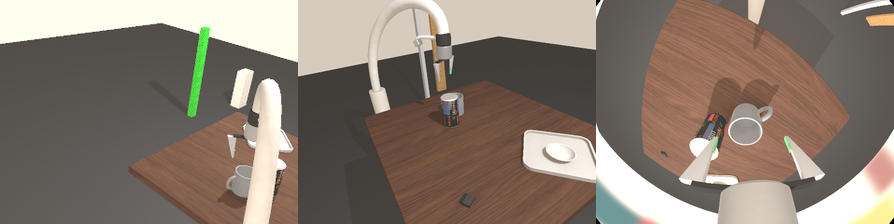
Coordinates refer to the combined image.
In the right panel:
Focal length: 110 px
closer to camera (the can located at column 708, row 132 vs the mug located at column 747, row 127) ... the can
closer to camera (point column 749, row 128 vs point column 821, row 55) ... point column 749, row 128
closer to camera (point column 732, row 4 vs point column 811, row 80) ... point column 811, row 80
